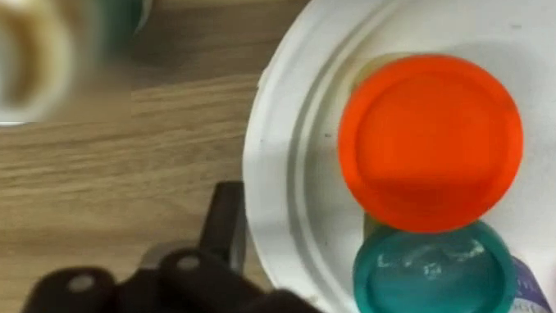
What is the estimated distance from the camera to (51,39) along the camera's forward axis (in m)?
0.14

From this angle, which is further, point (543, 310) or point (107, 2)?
point (543, 310)

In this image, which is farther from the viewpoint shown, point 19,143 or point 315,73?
point 19,143

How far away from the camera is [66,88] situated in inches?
5.74

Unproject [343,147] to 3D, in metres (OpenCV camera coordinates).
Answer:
(0.018, -0.002, 0.164)

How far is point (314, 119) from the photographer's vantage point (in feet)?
0.70

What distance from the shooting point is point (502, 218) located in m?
0.24

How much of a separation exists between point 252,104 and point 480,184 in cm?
9.2

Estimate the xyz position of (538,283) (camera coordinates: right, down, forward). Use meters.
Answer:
(0.108, 0.052, 0.250)

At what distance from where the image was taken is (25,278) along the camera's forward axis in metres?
0.27

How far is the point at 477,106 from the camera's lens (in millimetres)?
160

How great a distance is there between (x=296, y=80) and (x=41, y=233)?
0.447 feet

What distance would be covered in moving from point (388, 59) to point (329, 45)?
25mm

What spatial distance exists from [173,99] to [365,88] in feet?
0.30

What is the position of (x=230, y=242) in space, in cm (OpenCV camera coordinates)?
(-1.0, 1.8, 12.8)

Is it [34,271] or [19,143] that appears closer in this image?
[19,143]

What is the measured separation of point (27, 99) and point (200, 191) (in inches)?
4.36

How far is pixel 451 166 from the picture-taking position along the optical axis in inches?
6.55

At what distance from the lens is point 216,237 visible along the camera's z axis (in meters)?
0.13

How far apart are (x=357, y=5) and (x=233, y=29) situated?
49mm

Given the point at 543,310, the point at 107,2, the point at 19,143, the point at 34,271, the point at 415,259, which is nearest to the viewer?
the point at 107,2

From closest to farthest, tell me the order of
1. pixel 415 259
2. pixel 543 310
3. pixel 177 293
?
pixel 177 293, pixel 415 259, pixel 543 310

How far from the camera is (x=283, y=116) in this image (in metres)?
0.21
